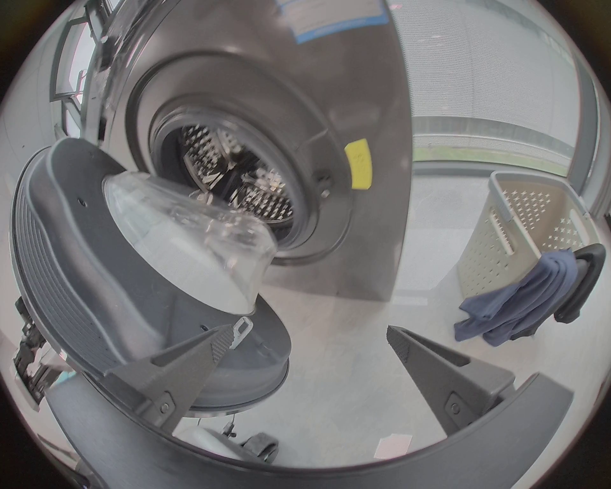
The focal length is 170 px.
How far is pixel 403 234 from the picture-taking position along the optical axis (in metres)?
0.215

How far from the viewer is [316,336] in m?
0.504

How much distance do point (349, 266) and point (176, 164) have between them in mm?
421

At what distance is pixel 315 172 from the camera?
0.590 feet

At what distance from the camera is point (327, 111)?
0.380 feet

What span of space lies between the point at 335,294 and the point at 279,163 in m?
0.460

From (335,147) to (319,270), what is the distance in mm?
291

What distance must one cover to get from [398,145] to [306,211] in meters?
0.149

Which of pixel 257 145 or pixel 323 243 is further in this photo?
pixel 323 243

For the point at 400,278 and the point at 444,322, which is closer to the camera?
the point at 444,322

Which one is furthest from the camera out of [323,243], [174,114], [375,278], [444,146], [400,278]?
[444,146]

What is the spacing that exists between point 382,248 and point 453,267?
440mm

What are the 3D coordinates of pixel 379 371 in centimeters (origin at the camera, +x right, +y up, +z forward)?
(21.0, -36.1, 37.6)

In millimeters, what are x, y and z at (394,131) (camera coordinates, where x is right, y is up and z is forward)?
(75, 95, 112)

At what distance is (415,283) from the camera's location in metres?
0.484

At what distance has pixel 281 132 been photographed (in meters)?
0.149

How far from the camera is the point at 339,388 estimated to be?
15.12 inches

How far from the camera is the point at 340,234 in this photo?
0.257m

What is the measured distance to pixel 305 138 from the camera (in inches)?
5.78

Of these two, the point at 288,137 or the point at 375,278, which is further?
the point at 375,278

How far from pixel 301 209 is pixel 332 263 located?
0.505ft

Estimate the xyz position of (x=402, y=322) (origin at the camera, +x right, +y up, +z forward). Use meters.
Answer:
(0.294, -0.239, 0.431)

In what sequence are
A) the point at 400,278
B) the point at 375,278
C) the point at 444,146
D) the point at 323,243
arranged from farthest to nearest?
the point at 444,146
the point at 400,278
the point at 375,278
the point at 323,243
